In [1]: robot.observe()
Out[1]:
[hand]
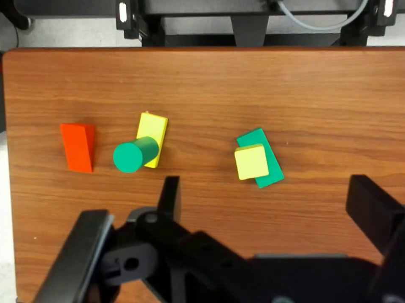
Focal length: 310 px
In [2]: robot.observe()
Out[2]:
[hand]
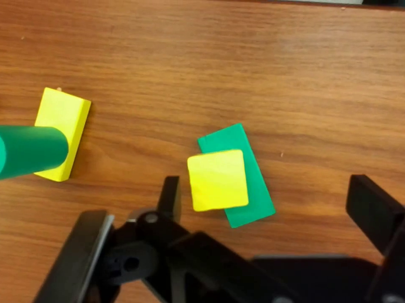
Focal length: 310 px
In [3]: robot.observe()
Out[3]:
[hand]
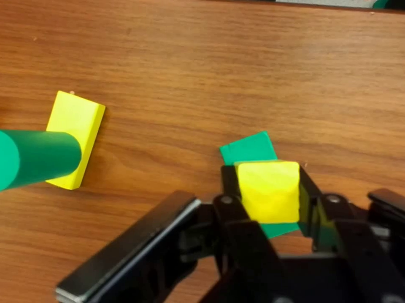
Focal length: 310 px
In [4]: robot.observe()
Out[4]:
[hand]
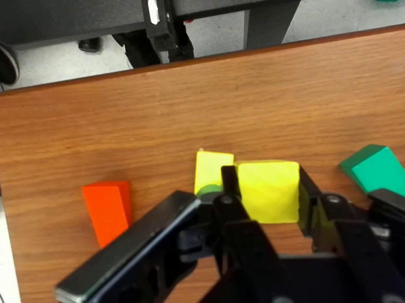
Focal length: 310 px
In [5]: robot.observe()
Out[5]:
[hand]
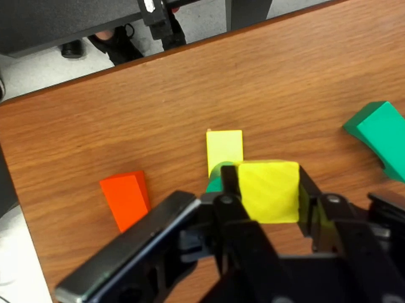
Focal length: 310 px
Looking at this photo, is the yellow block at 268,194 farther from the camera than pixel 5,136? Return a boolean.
False
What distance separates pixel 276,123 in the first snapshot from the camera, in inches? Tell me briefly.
It's roughly 13.9 inches from the lens.
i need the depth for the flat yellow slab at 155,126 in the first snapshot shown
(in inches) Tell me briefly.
14.3 inches.
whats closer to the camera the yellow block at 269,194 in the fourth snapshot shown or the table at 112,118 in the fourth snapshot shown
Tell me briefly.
It looks like the yellow block is nearer.
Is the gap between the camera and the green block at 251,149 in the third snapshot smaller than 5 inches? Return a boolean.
False
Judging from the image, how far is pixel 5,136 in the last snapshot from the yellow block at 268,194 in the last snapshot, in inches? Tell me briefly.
It comes to 10.0 inches.
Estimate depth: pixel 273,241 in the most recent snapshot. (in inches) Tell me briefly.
Roughly 10.7 inches.
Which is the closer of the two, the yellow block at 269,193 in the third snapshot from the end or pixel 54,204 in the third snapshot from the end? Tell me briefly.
Closer: the yellow block at 269,193 in the third snapshot from the end
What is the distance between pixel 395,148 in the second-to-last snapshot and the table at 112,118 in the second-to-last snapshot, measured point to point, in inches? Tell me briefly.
About 9.2 inches, straight-line.
